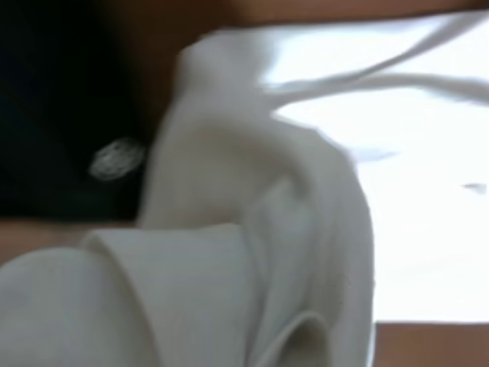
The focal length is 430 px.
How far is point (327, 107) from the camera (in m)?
0.245
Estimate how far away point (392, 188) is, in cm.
25.8
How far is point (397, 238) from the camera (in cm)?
26.5
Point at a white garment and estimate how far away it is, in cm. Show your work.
Pixel: (484, 107)
Edges: (427, 17), (427, 321)
Apparent span = 321 - 17 = 304 px
Real span ≈ 18.8 cm
Distance = focal length × real span / apparent span = 430 × 18.8 / 304 = 26.6 cm
